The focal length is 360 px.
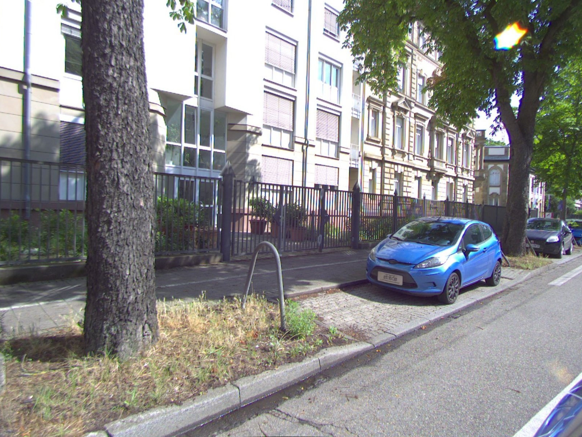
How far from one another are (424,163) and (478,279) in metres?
22.9

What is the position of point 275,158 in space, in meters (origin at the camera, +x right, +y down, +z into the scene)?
(-0.77, -2.82, 17.70)

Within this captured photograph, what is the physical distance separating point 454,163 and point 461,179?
2.14 m

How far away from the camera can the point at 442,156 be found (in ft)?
100

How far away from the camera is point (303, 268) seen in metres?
8.25

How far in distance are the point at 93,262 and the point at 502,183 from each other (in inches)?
1957

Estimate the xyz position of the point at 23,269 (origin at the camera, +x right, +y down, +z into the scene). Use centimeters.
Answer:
(-443, 81, 596)

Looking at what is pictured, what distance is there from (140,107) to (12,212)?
4852 millimetres

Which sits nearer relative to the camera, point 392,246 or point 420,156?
point 392,246

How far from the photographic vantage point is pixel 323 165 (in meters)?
20.2

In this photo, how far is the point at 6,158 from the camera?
19.2 feet

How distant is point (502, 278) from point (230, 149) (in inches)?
463

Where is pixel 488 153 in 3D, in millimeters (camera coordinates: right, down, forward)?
(24175, -7610, 44372)

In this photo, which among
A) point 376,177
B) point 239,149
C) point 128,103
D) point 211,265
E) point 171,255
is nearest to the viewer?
point 128,103

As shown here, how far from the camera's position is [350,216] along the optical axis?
12.5 m

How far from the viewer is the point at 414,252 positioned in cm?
651

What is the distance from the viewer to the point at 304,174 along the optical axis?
751 inches

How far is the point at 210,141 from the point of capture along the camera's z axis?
15.8 m

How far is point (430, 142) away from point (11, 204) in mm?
28656

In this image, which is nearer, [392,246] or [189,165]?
[392,246]

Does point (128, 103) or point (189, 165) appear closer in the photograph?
point (128, 103)

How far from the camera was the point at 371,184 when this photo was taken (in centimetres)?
2416

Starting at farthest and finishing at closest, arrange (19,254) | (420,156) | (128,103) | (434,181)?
(434,181), (420,156), (19,254), (128,103)
